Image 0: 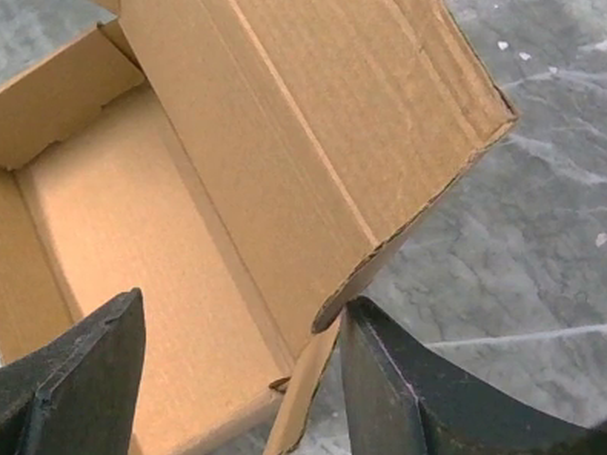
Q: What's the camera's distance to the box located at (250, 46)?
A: It's 17.9 centimetres away.
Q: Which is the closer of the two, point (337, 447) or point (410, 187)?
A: Point (410, 187) is closer to the camera.
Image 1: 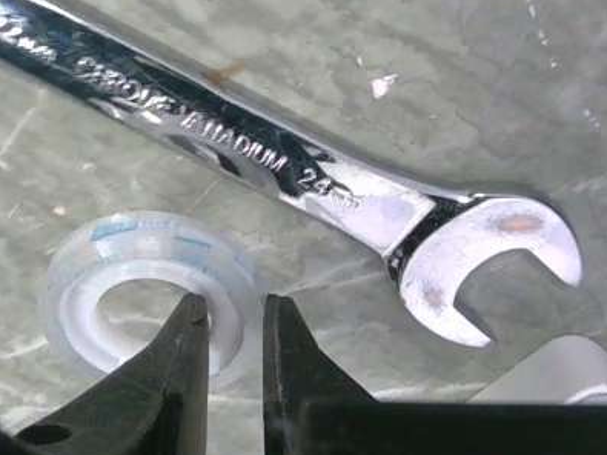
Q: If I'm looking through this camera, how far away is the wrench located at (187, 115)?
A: 15.6 centimetres, roughly.
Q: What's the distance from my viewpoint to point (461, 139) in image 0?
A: It's roughly 12.4 centimetres from the lens.
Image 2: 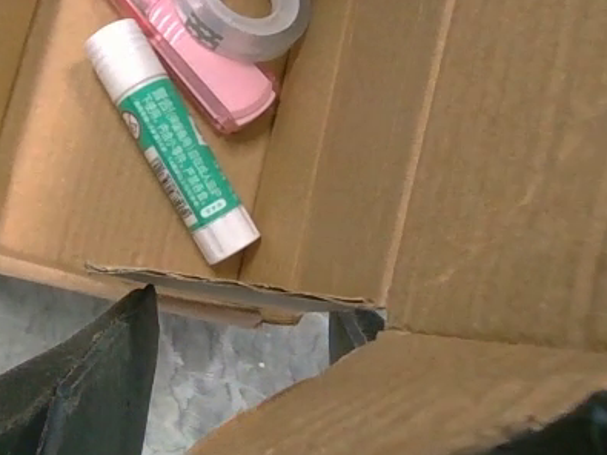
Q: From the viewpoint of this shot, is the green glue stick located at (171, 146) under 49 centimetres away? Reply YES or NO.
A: YES.
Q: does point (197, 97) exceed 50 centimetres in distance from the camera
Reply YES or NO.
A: NO.
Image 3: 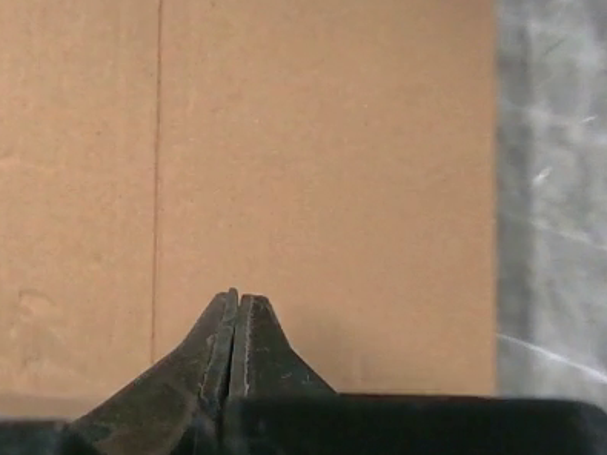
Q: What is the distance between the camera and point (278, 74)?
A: 17.9 centimetres.
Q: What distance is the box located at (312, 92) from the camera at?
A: The depth is 17.9 centimetres.
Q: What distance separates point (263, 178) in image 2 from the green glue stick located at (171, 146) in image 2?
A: Looks like 3.7 centimetres.
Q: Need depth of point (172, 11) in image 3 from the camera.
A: 17.9 centimetres.
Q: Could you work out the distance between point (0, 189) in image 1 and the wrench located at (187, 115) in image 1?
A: Approximately 5.5 centimetres.
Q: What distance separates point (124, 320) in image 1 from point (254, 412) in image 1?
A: My estimate is 5.2 centimetres.
